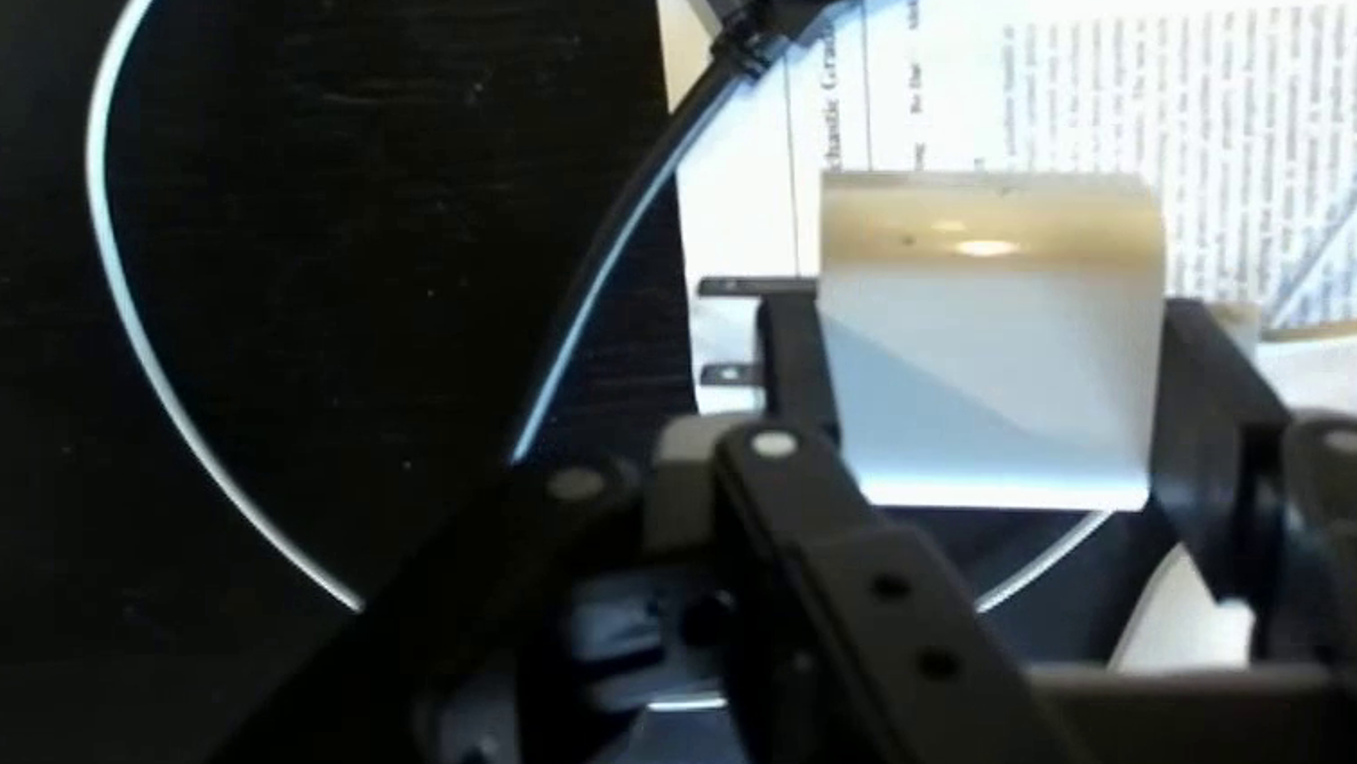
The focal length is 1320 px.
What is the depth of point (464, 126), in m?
0.276
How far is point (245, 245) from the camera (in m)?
0.286
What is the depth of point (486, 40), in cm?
27.0
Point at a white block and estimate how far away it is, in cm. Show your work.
Position in the image: (991, 346)
Opposite edges: (824, 336), (1160, 344)
Size in pixels = sqrt((1160 - 824)^2 + (344 - 336)^2) = 336 px
Physical size: about 4.1 cm
Distance from the camera = focal length * physical size / size in pixels = 1320 * 4.1 / 336 = 16.1 cm
